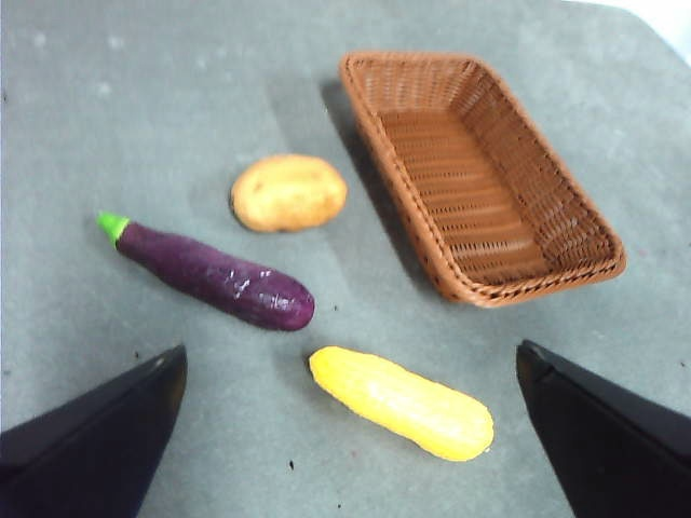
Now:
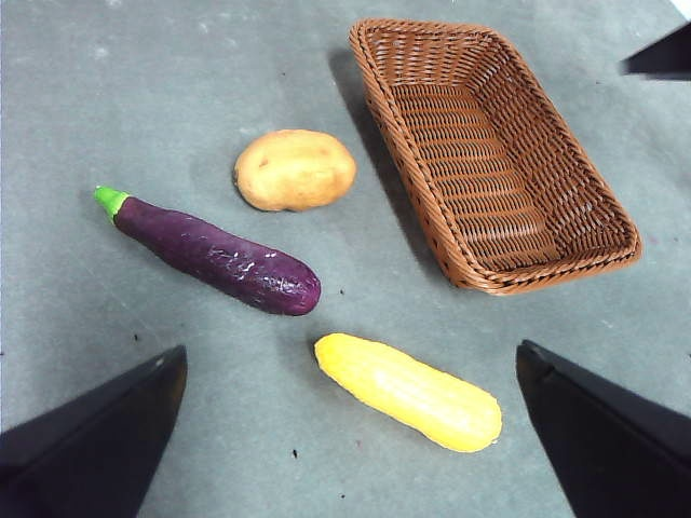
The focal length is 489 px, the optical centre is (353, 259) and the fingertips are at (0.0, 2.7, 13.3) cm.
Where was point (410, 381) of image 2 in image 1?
[403, 392]
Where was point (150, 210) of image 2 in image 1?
[150, 235]
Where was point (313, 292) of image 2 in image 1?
[307, 308]
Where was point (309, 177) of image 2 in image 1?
[301, 200]
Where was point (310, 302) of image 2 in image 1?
[304, 318]
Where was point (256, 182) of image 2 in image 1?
[251, 206]
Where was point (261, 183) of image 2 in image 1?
[256, 206]
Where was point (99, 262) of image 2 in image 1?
[102, 284]
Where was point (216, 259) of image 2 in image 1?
[213, 278]
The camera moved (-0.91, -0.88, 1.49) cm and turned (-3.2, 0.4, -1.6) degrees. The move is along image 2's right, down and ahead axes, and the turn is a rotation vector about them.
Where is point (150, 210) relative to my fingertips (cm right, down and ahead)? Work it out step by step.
In image 1: (150, 235)
Lens distortion: small
Corrected for the turn = (150, 235) rotated by (3.2, -0.4, 1.6) degrees = (146, 202)
Shift in y = 202 − 210 = -8 px, too small to triangulate
Depth ≈ 33.3 cm
Right of the camera = (x − centre x) × depth / focal length = (150 − 353) × 33.3 / 489 = -13.8 cm
Down from the camera = (y − centre y) × depth / focal length = (210 − 259) × 33.3 / 489 = -3.3 cm
Offset = (right, down, depth) − fingertips = (-13.8, -3.3, 33.3) − (0.0, 2.7, 13.3) = (-13.8, -6.0, 20.0) cm
Between the fingers? no
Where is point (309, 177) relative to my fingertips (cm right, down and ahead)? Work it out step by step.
In image 1: (301, 200)
Lens distortion: small
Corrected for the turn = (301, 200) rotated by (3.2, -0.4, 1.6) degrees = (299, 171)
Shift in x = 299 − 309 = -10 px
Pixels from centre = 299 − 353 = -54 px
Depth = (focal length × move right − pixels from centre × move ahead) / shift = (489 × (-0.91) − (-54) × 1.49) / (-10) = (-444.99 − (-80.46)) / (-10) = -364.53 / (-10) = 36.5 cm
Right of the camera = (x − centre x) × depth / focal length = (309 − 353) × 36.5 / 489 = -3.3 cm
Down from the camera = (y − centre y) × depth / focal length = (177 − 259) × 36.5 / 489 = -6.1 cm
Offset = (right, down, depth) − fingertips = (-3.3, -6.1, 36.5) − (0.0, 2.7, 13.3) = (-3.3, -8.8, 23.2) cm
Between the fingers? no
